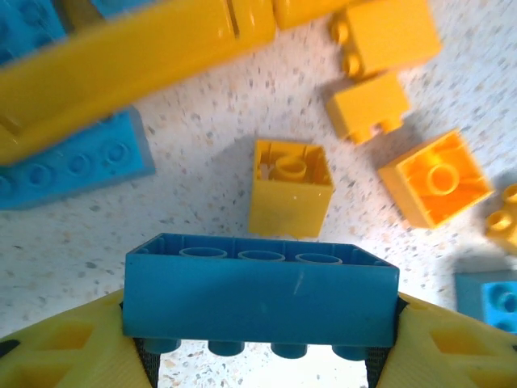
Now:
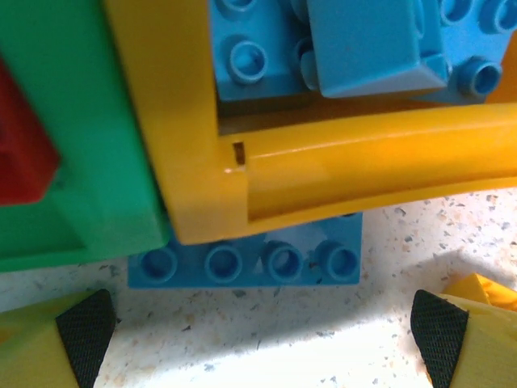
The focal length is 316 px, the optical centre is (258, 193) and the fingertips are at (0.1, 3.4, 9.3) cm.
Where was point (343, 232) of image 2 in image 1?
[113, 135]
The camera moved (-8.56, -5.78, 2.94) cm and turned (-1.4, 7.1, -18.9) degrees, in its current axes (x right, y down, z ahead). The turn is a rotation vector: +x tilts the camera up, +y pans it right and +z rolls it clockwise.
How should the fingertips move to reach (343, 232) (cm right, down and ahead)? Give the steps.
Same point in image 1: (113, 135)
Lens distortion: small
Corrected for the turn = (113, 135) rotated by (1.4, -7.1, 18.9) degrees = (93, 69)
Parallax in x = 93 - 343 = -250 px
Pixels from centre = 93 - 258 = -165 px
Depth = (focal length × move right - pixels from centre × move ahead) / parallax = (316 × (-8.56) - (-165) × 2.94) / (-250) = (-2704.96 - (-485.1)) / (-250) = -2219.86 / (-250) = 8.9 cm
Right of the camera = (x - centre x) × depth / focal length = (343 - 258) × 8.9 / 316 = 2.4 cm
Down from the camera = (y - centre y) × depth / focal length = (232 - 193) × 8.9 / 316 = 1.1 cm
From the fingertips = (right, down, depth) - fingertips = (2.4, 1.1, 8.9) - (0.1, 3.4, 9.3) = (2.3, -2.3, -0.4) cm
Is that point where the fingertips would close? no
